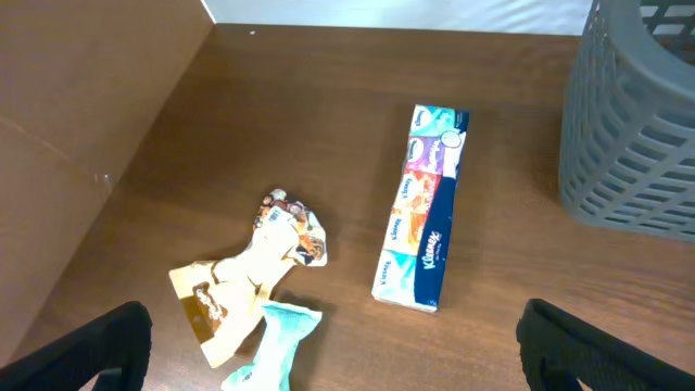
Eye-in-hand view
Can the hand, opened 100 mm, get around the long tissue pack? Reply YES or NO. YES.
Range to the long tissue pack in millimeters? 394
